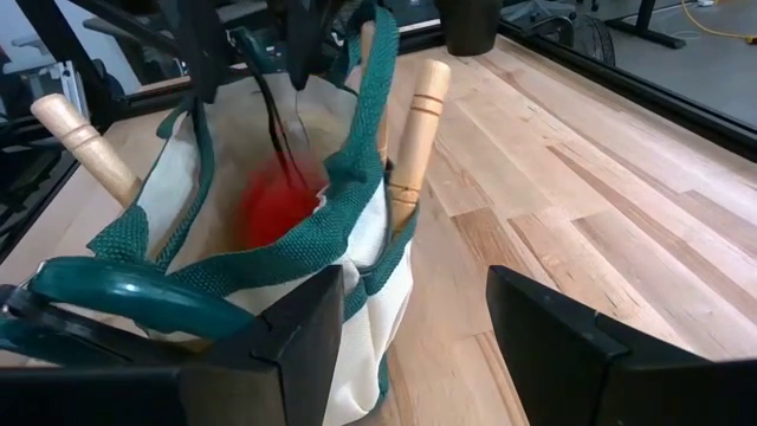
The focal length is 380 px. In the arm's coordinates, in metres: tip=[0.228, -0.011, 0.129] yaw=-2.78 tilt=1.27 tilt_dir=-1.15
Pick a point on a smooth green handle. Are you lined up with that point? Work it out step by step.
Smooth green handle: pixel (120, 297)
Going straight down, the gripper lands: below the picture
Error right in the picture ≈ -0.086 m
Error up in the picture ≈ -0.005 m, after correcting for the viewing angle (in raw pixels, the point is above the landing spot)
Picture right, in the arm's axes = (cos(yaw), sin(yaw)) = (cos(-2.78), sin(-2.78)) = (-0.935, -0.354)
Picture up, in the arm's axes = (-sin(yaw), cos(yaw)) = (0.354, -0.935)
Move = error right · picture right + error up · picture up = -0.086 · (-0.935, -0.354) + (-0.005) · (0.354, -0.935) = (0.079, 0.035) m
Goal = tip + move = (0.228, -0.011) + (0.079, 0.035) = (0.307, 0.024) m
Distance to move = √(0.079² + 0.035²) = 0.086 m
Lined up (within 0.02 m)? 0.086 ≥ 0.02, so no
